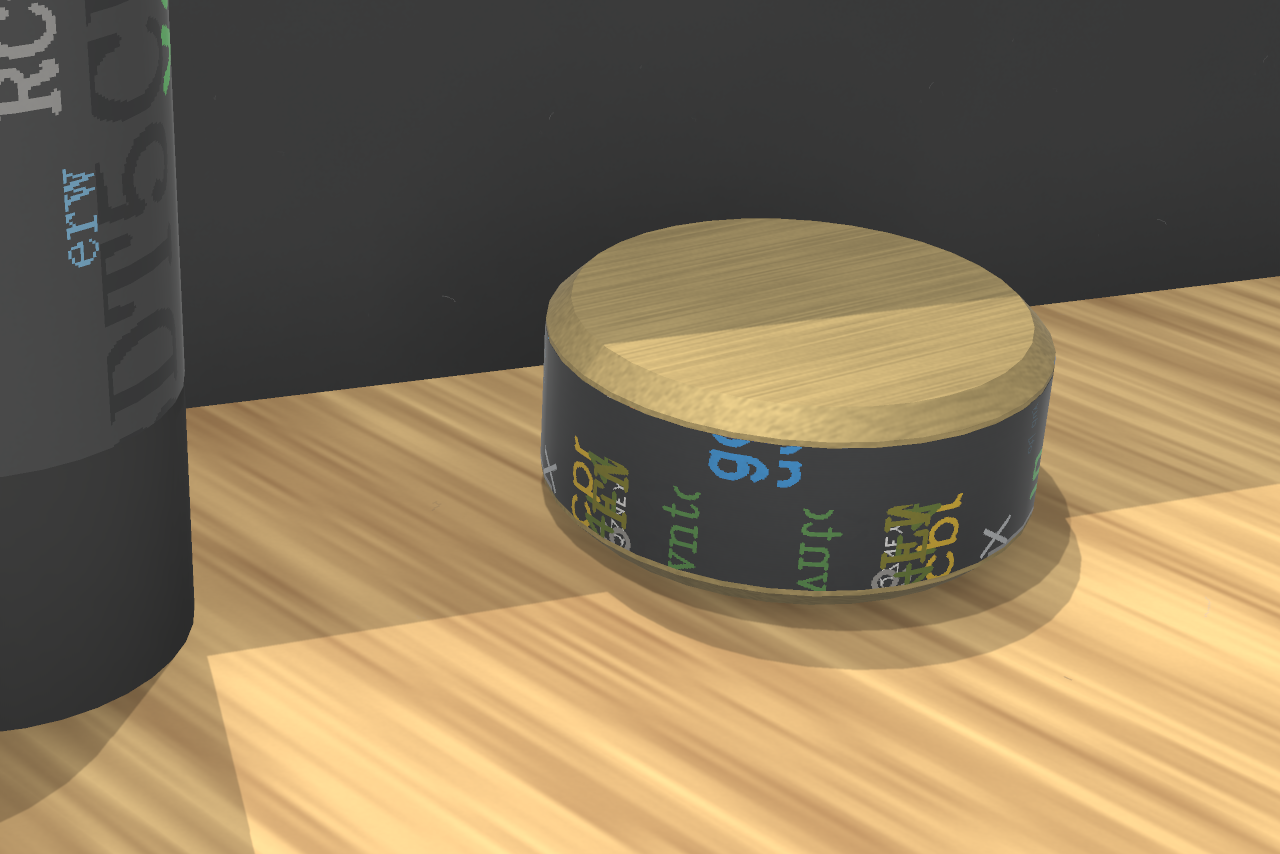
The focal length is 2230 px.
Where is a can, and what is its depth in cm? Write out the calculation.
Location: (794, 409)
Endpoints: (543, 379), (1042, 443)
Apparent size = sqrt((1042 - 543)**2 + (443 - 379)**2) = 503 px
True size ~ 8.2 cm
Distance from the camera = focal length * true size / apparent size = 2230 * 8.2 / 503 = 36.4 cm
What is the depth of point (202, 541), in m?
0.36
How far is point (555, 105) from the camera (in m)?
0.40
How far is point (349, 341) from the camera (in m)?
0.41
